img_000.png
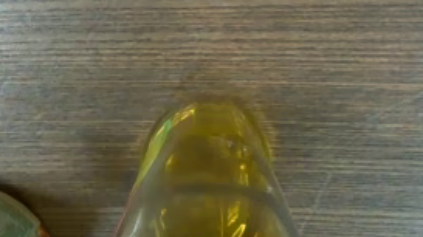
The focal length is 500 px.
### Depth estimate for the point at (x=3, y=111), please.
around 7.2 inches

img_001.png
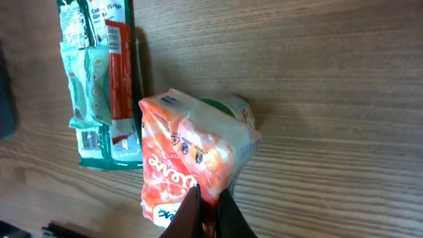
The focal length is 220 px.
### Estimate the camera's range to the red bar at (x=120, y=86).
around 10.7 inches

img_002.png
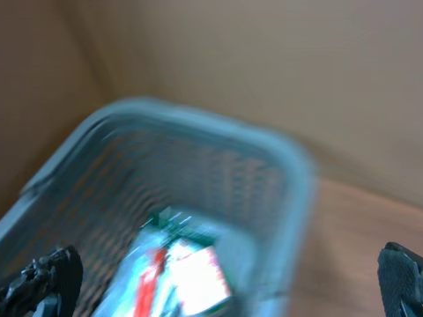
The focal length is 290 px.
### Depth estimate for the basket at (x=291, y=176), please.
around 13.9 inches

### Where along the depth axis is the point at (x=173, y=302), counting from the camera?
around 19.2 inches

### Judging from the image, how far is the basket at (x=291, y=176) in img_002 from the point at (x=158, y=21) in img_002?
around 13.3 inches

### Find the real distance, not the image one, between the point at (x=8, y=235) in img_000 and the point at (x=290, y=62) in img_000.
around 4.4 inches

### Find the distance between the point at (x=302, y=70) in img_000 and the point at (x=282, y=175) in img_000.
around 1.5 inches

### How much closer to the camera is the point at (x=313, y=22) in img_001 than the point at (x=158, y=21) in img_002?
11.2 inches

